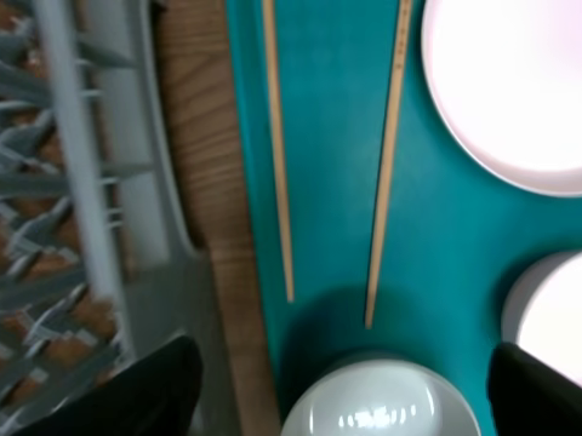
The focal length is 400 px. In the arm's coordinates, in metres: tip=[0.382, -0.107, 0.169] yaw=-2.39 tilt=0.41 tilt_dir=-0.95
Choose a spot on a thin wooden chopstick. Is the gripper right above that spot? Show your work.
Thin wooden chopstick: pixel (376, 254)
Spot straight below the gripper: (330, 257)
Gap right in the picture: about 0.030 m
Gap up in the picture: about 0.002 m
Picture right, in the arm's axes = (cos(yaw), sin(yaw)) = (cos(-2.39), sin(-2.39)) = (-0.731, -0.683)
Picture up, in the arm's axes = (-sin(yaw), cos(yaw)) = (0.683, -0.731)
Move = gap right * picture right + gap up * picture up = 0.030 * (-0.731, -0.683) + 0.002 * (0.683, -0.731) = (-0.021, -0.022) m
Goal = tip + move = (0.382, -0.107) + (-0.021, -0.022) = (0.361, -0.129) m
Distance to move = sqrt((-0.021)^2 + (-0.022)^2) = 0.030 m
Lined up (within 0.02 m)? 0.030 >= 0.02, so no
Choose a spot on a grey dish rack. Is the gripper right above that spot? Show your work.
Grey dish rack: pixel (140, 268)
Spot straight below the gripper: (330, 257)
Gap right in the picture: about -0.089 m
Gap up in the picture: about 0.005 m, after correcting for the viewing angle (in raw pixels, the point is below the landing spot)
Picture right, in the arm's axes = (cos(yaw), sin(yaw)) = (cos(-2.39), sin(-2.39)) = (-0.731, -0.683)
Picture up, in the arm's axes = (-sin(yaw), cos(yaw)) = (0.683, -0.731)
Move = gap right * picture right + gap up * picture up = -0.089 * (-0.731, -0.683) + 0.005 * (0.683, -0.731) = (0.068, 0.057) m
Goal = tip + move = (0.382, -0.107) + (0.068, 0.057) = (0.450, -0.050) m
Distance to move = sqrt(0.068^2 + 0.057^2) = 0.089 m
Lined up (within 0.02 m)? 0.089 >= 0.02, so no
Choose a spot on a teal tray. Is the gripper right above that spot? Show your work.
Teal tray: pixel (473, 228)
Spot straight below the gripper: (330, 257)
Gap right in the picture: about 0.096 m
Gap up in the picture: about 0.020 m
Picture right, in the arm's axes = (cos(yaw), sin(yaw)) = (cos(-2.39), sin(-2.39)) = (-0.731, -0.683)
Picture up, in the arm's axes = (-sin(yaw), cos(yaw)) = (0.683, -0.731)
Move = gap right * picture right + gap up * picture up = 0.096 * (-0.731, -0.683) + 0.020 * (0.683, -0.731) = (-0.057, -0.080) m
Goal = tip + move = (0.382, -0.107) + (-0.057, -0.080) = (0.325, -0.187) m
Distance to move = sqrt((-0.057)^2 + (-0.080)^2) = 0.098 m
Lined up (within 0.02 m)? 0.098 >= 0.02, so no
